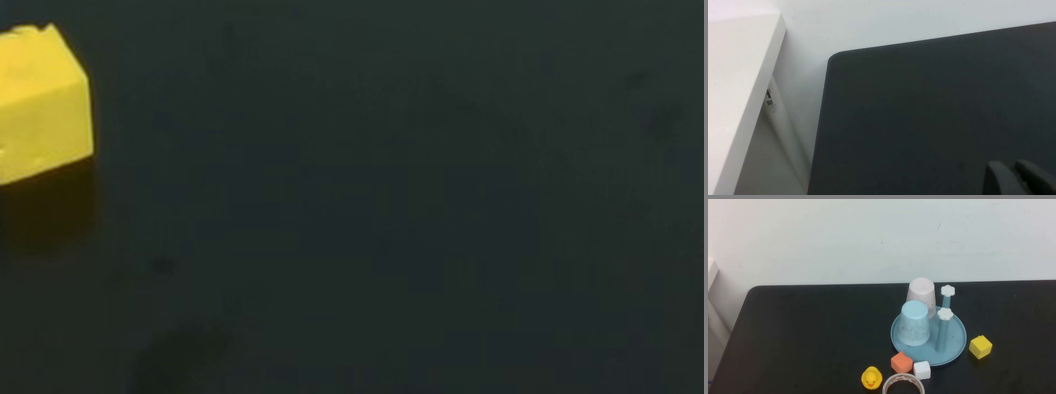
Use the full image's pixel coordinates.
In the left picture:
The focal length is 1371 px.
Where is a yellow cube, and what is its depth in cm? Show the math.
Position in the image: (23, 99)
Edge pixels: (3, 32), (49, 171)
Size in pixels = sqrt((49 - 3)**2 + (171 - 32)**2) = 146 px
True size ~ 4.8 cm
Distance from the camera = focal length * true size / size in pixels = 1371 * 4.8 / 146 = 45.1 cm
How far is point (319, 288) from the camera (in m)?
0.423
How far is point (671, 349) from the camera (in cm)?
41.6
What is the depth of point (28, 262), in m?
0.422
